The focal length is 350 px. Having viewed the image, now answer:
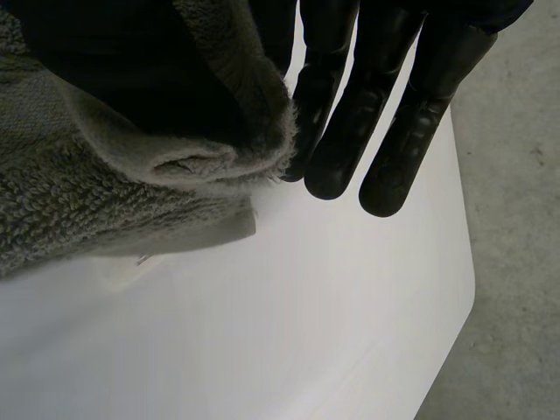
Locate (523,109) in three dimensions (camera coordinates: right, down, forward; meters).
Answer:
(0.368, -0.145, 0.509)

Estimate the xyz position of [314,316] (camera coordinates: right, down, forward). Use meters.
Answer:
(0.035, 0.102, 0.322)

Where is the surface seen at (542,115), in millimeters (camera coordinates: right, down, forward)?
(388, -135, 499)

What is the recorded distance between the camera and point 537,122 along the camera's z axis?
1.654 ft

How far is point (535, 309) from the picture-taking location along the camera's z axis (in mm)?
583

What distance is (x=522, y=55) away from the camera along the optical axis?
491mm

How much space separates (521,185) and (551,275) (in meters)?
0.157

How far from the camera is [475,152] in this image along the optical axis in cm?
56.3

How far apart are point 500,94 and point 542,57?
0.214 ft

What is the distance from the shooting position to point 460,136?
1.864 feet

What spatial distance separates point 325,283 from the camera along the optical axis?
1.101 feet

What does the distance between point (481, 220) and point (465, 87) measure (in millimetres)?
224

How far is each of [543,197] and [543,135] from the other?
0.096 m

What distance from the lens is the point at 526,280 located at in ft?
1.891

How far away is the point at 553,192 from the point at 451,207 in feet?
0.470

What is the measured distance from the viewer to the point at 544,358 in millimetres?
598

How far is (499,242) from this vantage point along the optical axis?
58.4cm
